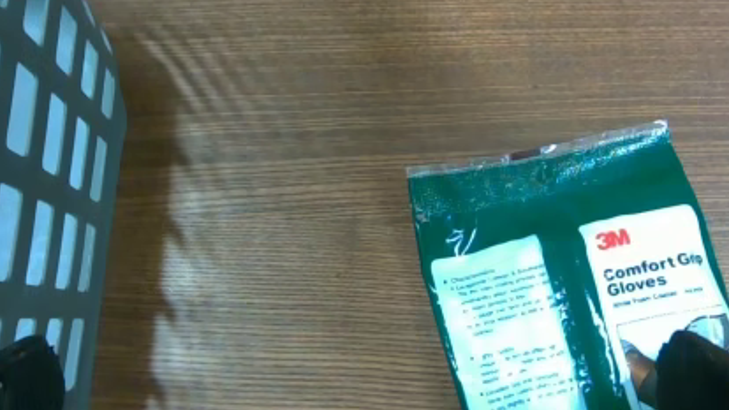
Q1. Please tell me the depth of pixel 92,146 as seen from the camera. Measure in cm. Roughly is fine.
A1. 23

Q2. Estimate how far from the lens pixel 97,0 is. Measure in cm. Roughly is fine.
A2. 31

Q3. What's the straight distance from pixel 92,146 over to pixel 97,0? Measure in cm. Roughly is fine.
A3. 12

Q4. Tell me if pixel 698,273 is beyond 44 cm from the camera.
A4. no

Q5. What's the 3D distance pixel 698,273 to pixel 485,336? Measure in cm. Roughly is fine.
A5. 10

Q6. Give me the depth of pixel 529,319. Measure in cm. Roughly is fine.
A6. 26

